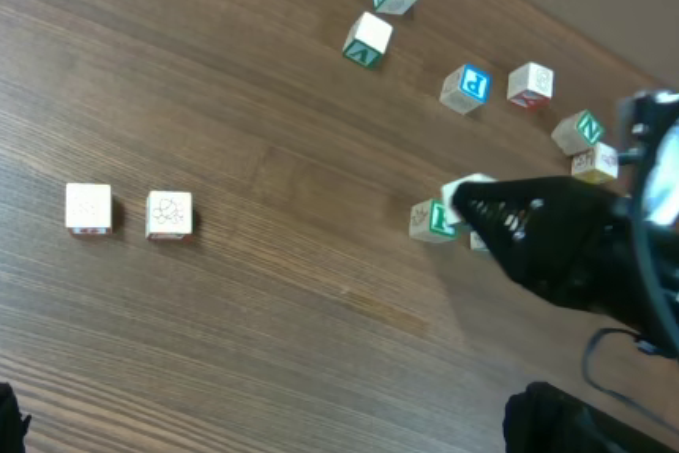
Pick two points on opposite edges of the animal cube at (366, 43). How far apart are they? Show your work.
Actual size ≈ 4.1 cm
Opposite edges: (357, 62), (378, 19)
Apparent size = √((378 - 357)² + (62 - 19)²) = 48 px
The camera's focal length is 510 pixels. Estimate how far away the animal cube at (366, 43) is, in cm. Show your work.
Distance = focal length × actual size / apparent size = 510 × 4.1 / 48 = 43.6 cm
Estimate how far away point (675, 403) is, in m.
0.521
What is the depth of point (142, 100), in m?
0.403
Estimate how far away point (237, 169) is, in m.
0.418
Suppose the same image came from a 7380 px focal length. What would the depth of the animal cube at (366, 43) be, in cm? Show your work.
Distance = focal length × actual size / apparent size = 7380 × 4.1 / 48 = 630.4 cm
